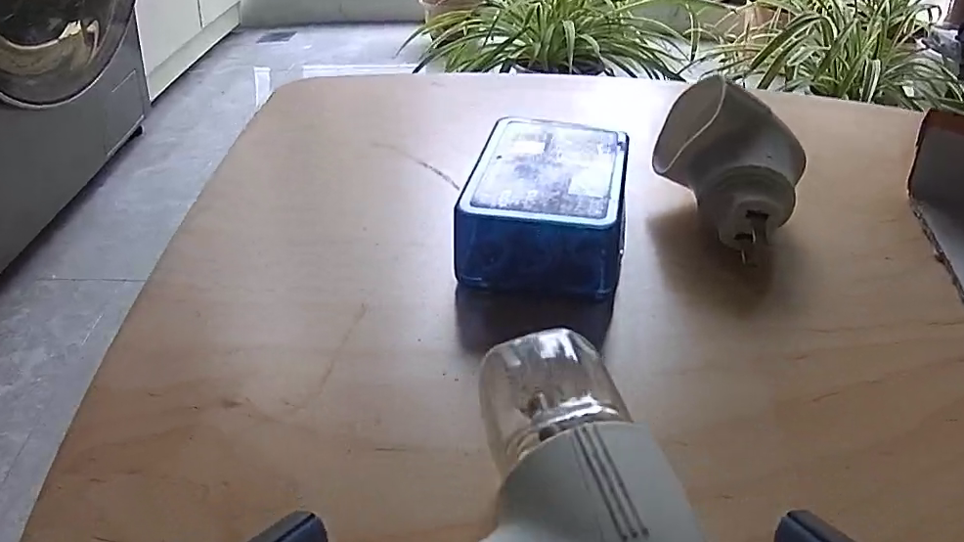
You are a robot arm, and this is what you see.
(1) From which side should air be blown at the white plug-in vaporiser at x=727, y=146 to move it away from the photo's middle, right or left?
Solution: left
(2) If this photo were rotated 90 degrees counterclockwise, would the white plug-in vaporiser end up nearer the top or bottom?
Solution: top
